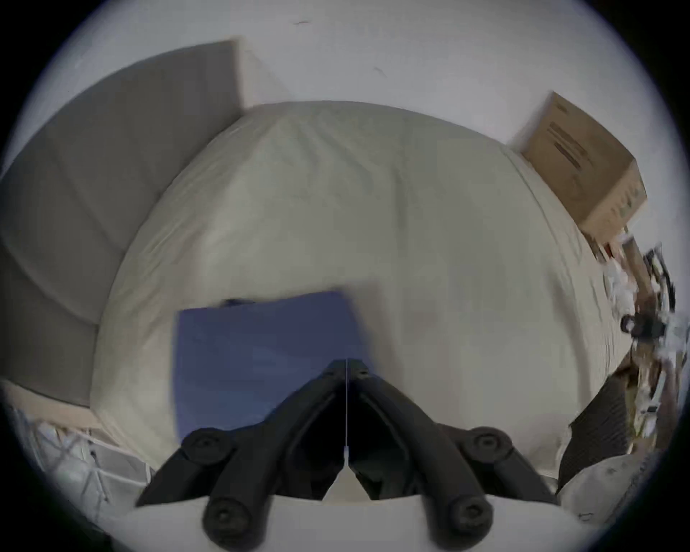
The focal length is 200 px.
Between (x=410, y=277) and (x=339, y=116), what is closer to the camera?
(x=410, y=277)

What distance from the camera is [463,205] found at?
361 millimetres

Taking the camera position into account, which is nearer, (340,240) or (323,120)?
(340,240)

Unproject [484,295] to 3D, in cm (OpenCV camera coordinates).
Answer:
(21.0, 2.9, 26.2)

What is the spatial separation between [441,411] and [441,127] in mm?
917

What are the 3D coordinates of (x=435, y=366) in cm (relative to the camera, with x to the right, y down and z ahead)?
(10.6, 10.4, 21.1)

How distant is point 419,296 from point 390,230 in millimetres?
112

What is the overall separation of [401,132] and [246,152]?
1.489 ft

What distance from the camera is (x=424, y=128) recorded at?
0.575 metres

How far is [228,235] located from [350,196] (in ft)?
0.683

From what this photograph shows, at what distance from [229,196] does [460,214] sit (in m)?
0.436

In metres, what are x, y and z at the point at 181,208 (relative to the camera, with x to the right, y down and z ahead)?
(-0.318, -0.133, 0.299)

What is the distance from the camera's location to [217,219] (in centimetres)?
28.9

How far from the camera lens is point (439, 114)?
2.295 ft

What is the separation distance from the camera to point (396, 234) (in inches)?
11.78

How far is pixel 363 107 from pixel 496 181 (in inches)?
22.37

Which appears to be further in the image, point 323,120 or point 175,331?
point 323,120

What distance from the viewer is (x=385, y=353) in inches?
8.45

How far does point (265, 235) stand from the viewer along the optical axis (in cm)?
27.9

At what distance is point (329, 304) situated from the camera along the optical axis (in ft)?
0.765

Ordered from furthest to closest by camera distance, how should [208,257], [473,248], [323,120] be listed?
[323,120], [473,248], [208,257]

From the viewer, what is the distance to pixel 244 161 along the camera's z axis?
0.373m

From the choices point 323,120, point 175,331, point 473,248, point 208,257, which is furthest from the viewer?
point 323,120
